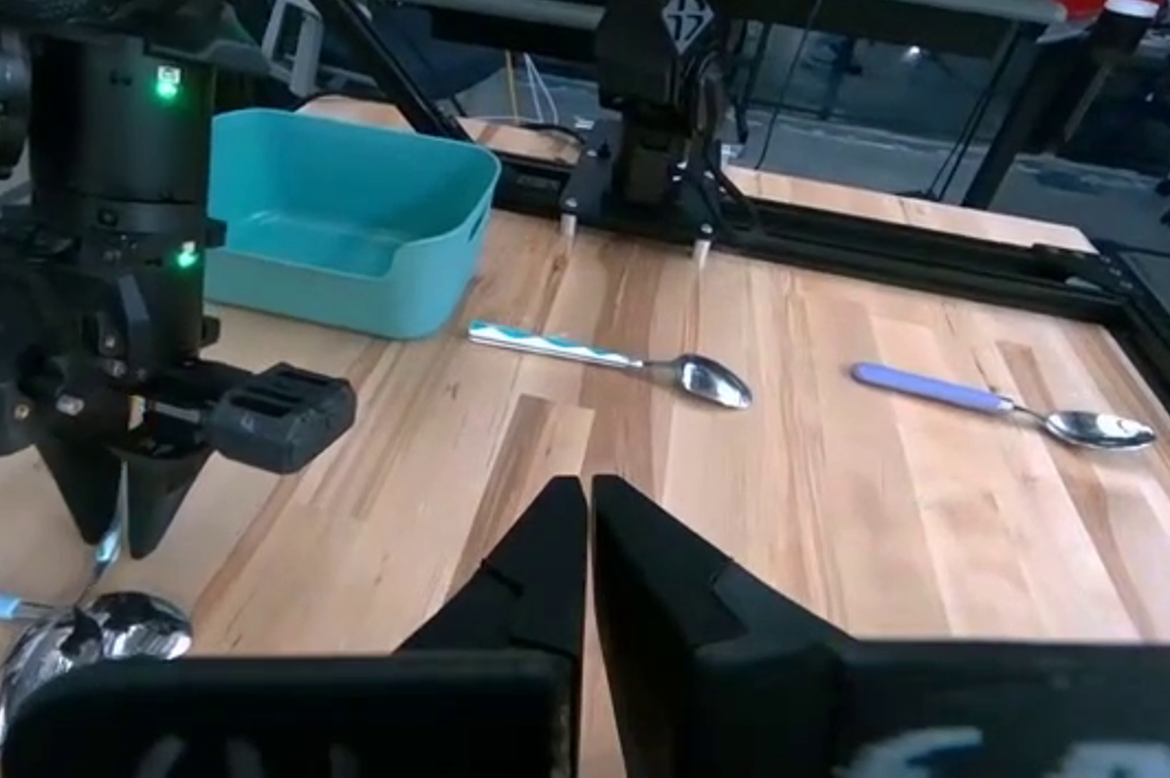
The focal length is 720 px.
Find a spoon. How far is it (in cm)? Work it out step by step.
Position in the image: (696, 372)
Edge pixels: (478, 320), (748, 390)
Apparent size = √((748 − 478)² + (390 − 320)²) = 279 px
True size ≈ 17.5 cm
Distance from the camera = focal length × true size ÷ apparent size = 720 × 17.5 ÷ 279 = 45.2 cm
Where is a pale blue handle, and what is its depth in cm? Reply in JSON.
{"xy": [876, 374], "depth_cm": 46.0}
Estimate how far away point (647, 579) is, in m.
0.071
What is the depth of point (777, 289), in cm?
54.1
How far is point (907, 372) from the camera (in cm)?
46.5
